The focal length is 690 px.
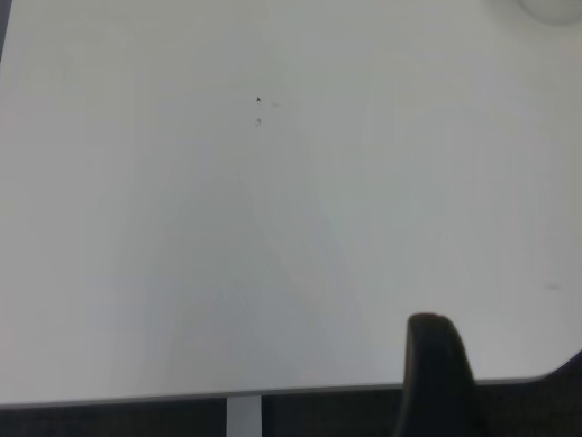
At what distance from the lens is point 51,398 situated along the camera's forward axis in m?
0.479

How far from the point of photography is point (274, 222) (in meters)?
0.526

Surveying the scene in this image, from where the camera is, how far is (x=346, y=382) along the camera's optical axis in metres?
0.472

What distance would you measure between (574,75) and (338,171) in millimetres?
215

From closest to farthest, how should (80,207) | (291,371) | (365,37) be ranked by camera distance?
(291,371) → (80,207) → (365,37)

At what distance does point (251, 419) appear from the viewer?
123.9 cm

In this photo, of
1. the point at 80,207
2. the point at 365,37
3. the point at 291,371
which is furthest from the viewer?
the point at 365,37

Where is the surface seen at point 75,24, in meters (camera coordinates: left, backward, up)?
(0.191, -0.620, 0.174)

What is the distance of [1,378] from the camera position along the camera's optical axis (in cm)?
48.8

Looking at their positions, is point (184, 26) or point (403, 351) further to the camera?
point (184, 26)

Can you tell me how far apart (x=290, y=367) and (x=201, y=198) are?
15.1 cm

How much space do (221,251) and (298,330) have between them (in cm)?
8.5

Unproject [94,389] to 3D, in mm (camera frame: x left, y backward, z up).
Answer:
(134, -480, -117)

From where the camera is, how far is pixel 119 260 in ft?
1.708

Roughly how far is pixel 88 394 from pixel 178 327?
74mm

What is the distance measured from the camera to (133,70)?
1.952ft

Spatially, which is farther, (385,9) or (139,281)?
(385,9)

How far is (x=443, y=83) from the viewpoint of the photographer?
0.572m

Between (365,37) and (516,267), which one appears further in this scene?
(365,37)

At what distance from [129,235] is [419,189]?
0.739 ft

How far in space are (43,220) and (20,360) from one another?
0.108m

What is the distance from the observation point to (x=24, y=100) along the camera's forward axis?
587 millimetres

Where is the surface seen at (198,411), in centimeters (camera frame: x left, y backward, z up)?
(17.0, -128.4, -35.6)
